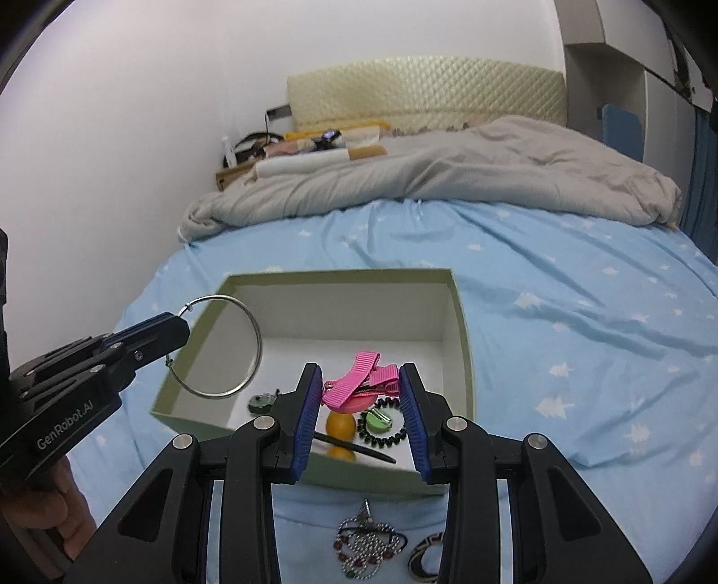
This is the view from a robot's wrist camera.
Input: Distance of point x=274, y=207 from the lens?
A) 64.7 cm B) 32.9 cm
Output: A
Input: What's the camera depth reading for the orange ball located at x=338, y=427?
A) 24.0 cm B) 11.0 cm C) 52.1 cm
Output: A
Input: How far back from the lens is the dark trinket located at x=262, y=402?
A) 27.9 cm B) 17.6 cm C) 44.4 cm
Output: A
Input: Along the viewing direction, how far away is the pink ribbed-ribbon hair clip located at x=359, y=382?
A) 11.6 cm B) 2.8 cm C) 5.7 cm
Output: A
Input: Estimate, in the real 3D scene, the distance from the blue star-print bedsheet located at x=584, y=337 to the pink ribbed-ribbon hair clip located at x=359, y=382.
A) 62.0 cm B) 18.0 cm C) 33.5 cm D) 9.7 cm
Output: C
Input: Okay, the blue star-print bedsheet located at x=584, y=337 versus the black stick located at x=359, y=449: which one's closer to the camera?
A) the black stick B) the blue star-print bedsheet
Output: A
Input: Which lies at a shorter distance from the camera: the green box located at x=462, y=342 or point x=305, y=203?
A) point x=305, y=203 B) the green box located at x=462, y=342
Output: B
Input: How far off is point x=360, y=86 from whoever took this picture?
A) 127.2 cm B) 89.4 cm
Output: A
